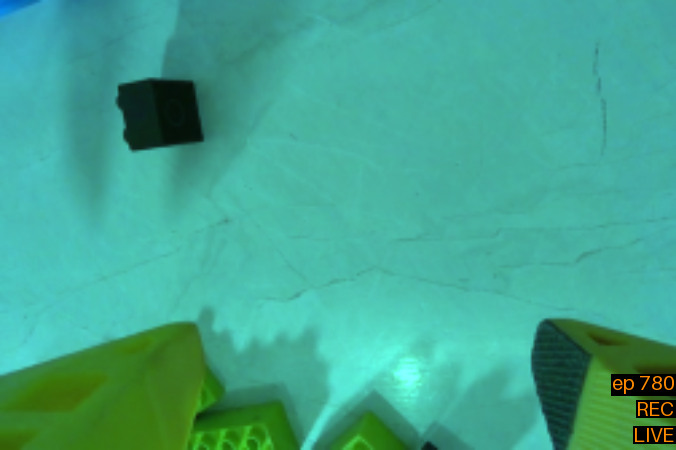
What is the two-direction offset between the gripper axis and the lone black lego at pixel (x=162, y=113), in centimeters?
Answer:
Move the gripper 9.4 centimeters left and 0.7 centimeters up.
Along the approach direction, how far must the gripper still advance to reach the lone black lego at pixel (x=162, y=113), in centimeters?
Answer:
13.1 centimeters along the approach axis.
